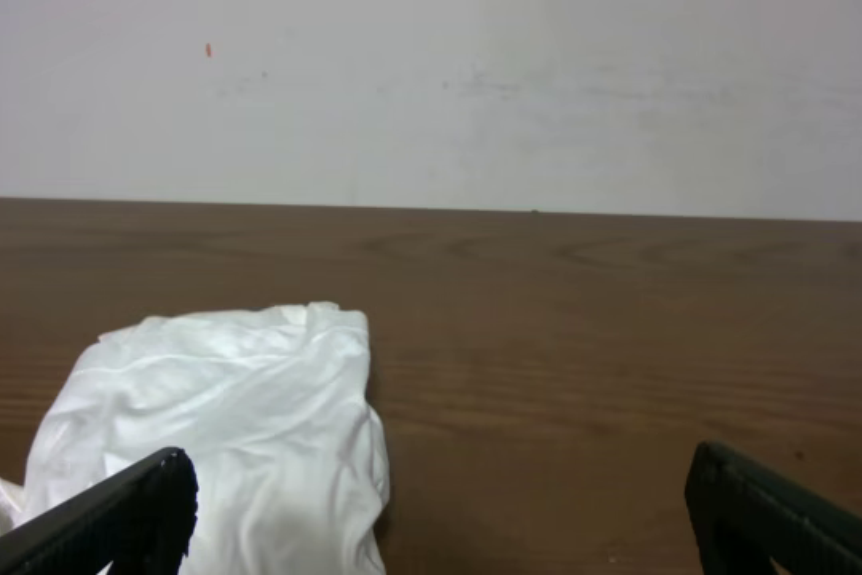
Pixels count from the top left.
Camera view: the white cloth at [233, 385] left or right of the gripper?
Hmm, left.
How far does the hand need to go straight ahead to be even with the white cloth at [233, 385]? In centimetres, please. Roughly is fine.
Around 16 cm to go.
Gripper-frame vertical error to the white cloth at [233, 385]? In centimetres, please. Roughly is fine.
Move 10 cm down.
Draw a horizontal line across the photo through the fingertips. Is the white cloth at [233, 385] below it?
No.
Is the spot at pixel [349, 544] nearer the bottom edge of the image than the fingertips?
Yes.
